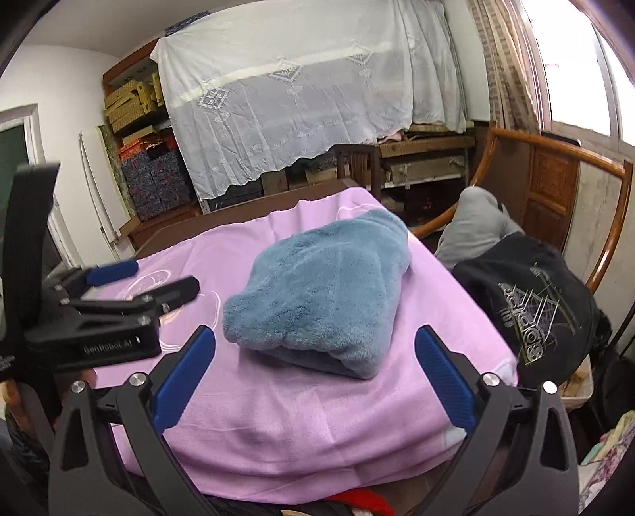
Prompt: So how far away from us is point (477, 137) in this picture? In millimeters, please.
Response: 1192 millimeters

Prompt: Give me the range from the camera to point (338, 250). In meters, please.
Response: 0.292 meters

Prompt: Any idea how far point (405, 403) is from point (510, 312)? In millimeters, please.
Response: 285 millimeters

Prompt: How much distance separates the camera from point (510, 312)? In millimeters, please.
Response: 318 millimeters

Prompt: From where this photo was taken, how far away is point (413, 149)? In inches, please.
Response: 50.4 inches

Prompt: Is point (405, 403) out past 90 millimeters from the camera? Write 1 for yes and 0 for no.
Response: 1

